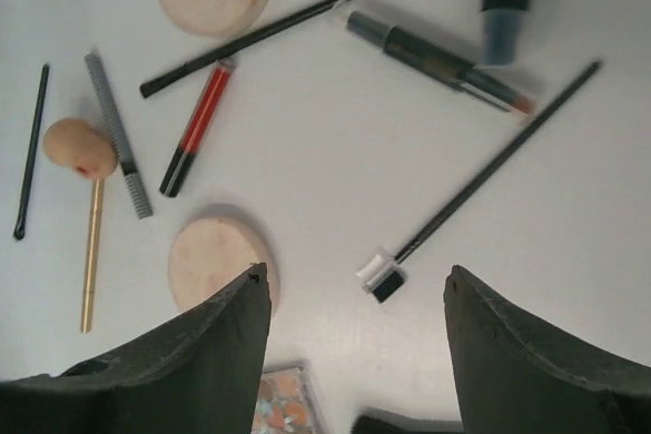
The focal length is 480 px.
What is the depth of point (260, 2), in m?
0.292
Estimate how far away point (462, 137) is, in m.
0.260
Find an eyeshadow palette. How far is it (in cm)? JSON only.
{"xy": [287, 432], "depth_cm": 33.8}
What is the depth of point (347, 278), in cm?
30.4
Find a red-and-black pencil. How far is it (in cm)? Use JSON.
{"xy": [186, 151], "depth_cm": 33.0}
